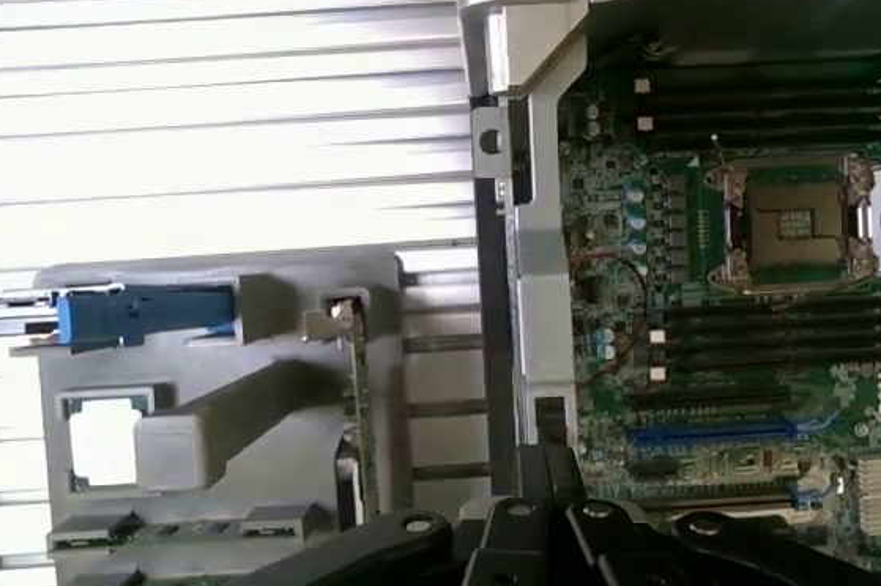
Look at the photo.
**4cm of clearance, enough for the cpu socket at pixel (795, 213)? Answer in JSON.**
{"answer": false}

**i need the depth for the cpu socket at pixel (795, 213)
Report lengths in cm. Answer in JSON.**
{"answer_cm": 35.2}

